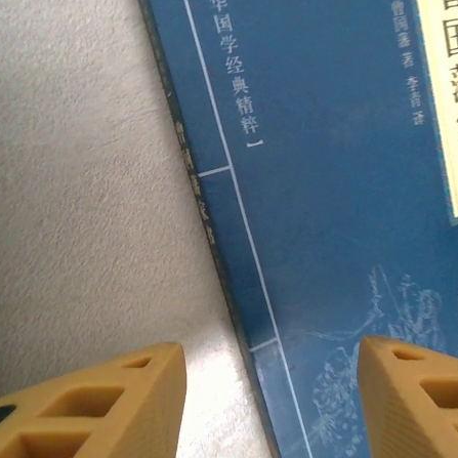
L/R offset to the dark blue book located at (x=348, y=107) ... right by 2.4 centimetres
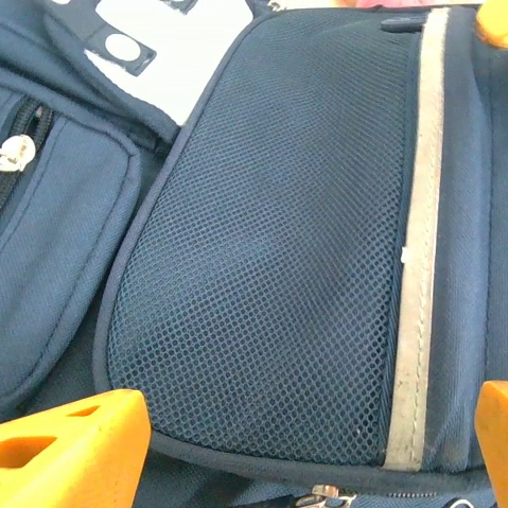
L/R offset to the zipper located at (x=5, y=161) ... left by 10.6 centimetres
